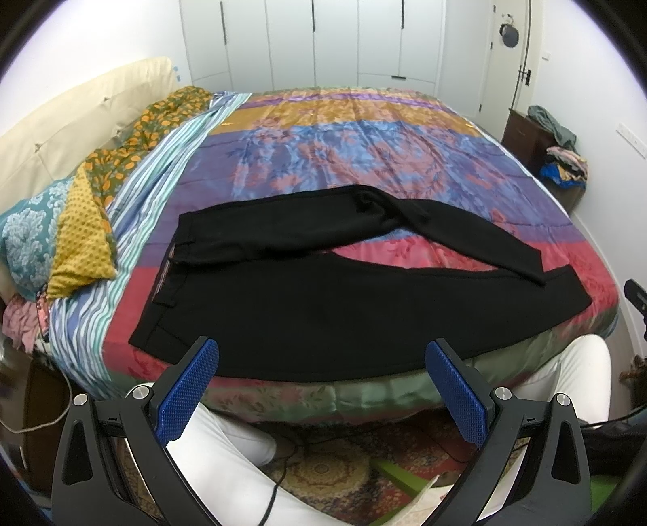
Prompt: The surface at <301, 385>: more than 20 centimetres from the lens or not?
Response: yes

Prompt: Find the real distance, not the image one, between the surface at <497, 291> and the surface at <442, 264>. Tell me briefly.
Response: Looks like 12.3 centimetres.

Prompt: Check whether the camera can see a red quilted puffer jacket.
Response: no

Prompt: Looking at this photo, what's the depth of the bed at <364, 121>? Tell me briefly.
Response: 87.2 centimetres from the camera.

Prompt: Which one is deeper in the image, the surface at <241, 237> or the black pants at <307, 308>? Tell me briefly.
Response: Looks like the surface at <241, 237>.

